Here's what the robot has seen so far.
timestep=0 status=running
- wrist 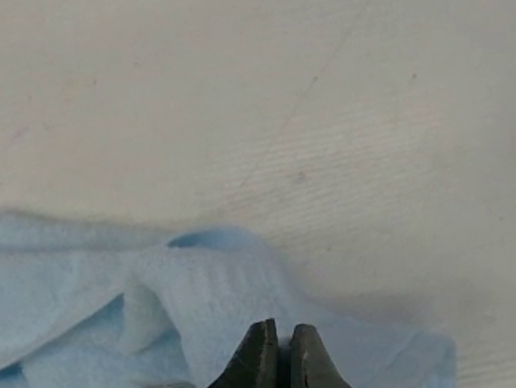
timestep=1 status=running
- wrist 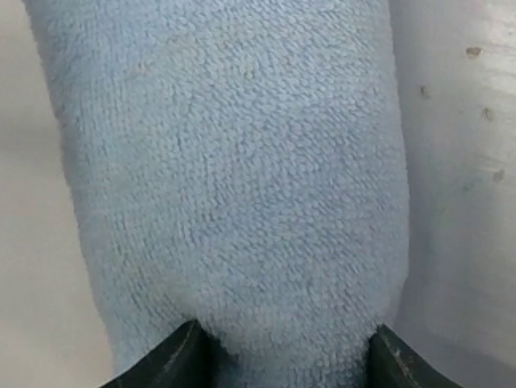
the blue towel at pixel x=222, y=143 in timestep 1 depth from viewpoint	126 mm
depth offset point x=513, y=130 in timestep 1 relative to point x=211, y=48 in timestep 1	24 mm
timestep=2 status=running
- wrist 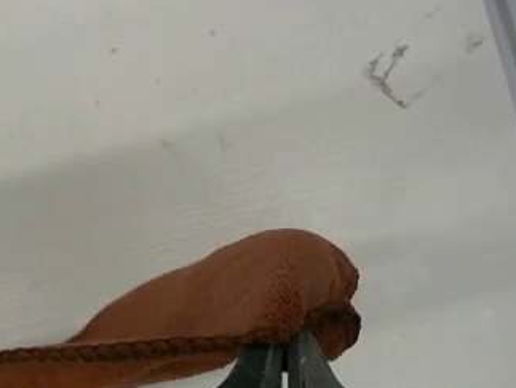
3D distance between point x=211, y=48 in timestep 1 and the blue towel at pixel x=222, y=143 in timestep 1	18 mm
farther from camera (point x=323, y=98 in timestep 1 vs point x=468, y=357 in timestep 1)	point x=468, y=357 in timestep 1
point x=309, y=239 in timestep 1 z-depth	125 mm
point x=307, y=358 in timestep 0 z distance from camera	115 mm
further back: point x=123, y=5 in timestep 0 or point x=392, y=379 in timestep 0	point x=123, y=5 in timestep 0
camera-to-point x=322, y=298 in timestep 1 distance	125 mm
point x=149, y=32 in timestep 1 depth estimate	129 mm
